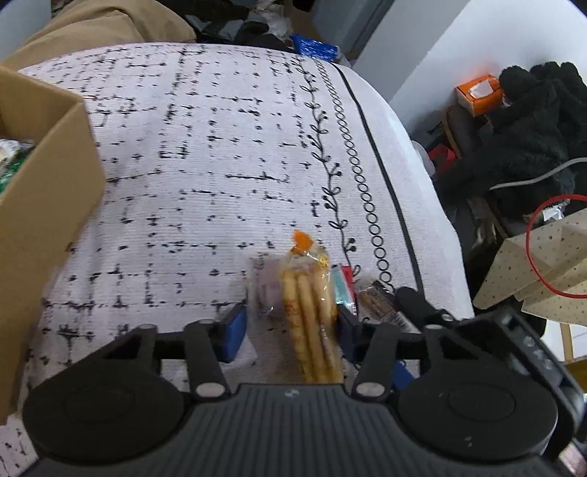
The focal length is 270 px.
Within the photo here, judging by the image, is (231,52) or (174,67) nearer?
(174,67)

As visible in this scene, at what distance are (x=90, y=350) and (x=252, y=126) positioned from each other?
22.3 centimetres

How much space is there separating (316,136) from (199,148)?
114mm

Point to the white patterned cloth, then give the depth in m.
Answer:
(190, 154), 0.201 m

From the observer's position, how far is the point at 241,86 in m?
0.248

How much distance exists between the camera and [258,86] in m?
0.254

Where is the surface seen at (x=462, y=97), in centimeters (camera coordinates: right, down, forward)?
(48.2, -41.3, 57.3)

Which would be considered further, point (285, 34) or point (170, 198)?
point (285, 34)

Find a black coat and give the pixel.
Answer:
[532,121]

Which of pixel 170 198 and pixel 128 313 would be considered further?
pixel 170 198

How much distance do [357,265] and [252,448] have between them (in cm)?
18.0

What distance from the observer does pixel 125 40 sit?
36.4 centimetres

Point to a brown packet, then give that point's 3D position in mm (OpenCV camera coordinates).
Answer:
[378, 305], at (64, 44, 187)

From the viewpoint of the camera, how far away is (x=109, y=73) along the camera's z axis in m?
0.208

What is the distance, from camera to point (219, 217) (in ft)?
0.615

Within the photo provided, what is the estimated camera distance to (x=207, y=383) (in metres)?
0.062

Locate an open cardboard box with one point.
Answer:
[47, 176]

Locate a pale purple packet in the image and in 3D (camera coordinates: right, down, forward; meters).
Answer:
(262, 286), at (-0.017, 0.026, 0.168)

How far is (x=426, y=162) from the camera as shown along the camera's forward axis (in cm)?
59.3

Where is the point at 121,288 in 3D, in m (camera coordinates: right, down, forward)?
(-0.106, 0.028, 0.148)

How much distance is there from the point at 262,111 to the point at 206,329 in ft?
0.727

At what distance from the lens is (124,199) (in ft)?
0.567
